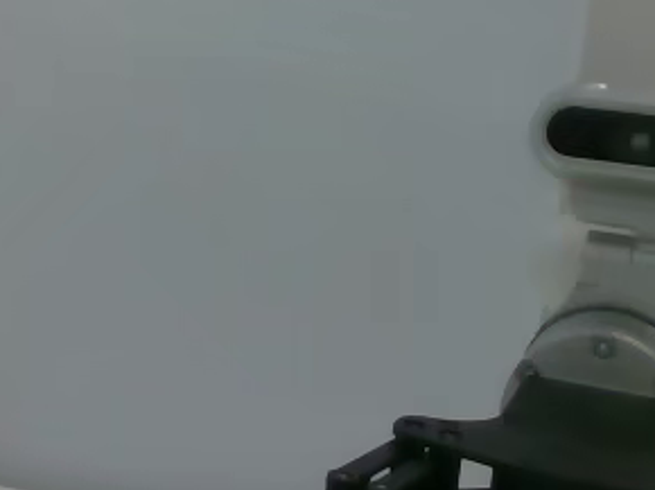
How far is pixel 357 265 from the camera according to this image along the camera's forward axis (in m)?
0.845

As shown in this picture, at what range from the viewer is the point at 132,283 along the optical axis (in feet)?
2.845

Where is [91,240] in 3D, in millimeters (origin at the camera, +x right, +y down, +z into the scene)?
(-150, -3, 869)

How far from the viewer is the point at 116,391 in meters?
0.873

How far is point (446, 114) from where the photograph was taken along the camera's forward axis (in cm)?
83.5

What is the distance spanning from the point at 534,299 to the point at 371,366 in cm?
10.6

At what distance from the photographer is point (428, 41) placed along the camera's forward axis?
834mm

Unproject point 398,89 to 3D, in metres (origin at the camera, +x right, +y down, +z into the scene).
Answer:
(0.043, -0.095, 0.837)

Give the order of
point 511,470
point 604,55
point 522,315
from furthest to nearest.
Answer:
point 604,55 → point 522,315 → point 511,470

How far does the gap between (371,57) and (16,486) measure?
14.06 inches

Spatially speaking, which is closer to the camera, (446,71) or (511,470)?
(511,470)

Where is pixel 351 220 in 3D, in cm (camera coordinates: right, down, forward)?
(1.5, -1.5, 84.5)

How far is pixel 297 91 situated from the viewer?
0.846 m

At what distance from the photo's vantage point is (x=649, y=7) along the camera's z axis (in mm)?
1482

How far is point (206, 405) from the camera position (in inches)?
34.07

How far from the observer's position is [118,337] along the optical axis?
871mm

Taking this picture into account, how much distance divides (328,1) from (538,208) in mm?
179

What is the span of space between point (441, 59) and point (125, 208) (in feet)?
0.716

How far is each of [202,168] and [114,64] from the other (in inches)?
3.43

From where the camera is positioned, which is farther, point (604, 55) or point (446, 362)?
point (604, 55)

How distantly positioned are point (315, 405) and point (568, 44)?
26.7cm

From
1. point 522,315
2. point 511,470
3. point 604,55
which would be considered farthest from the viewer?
point 604,55

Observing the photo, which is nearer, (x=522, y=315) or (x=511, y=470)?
(x=511, y=470)
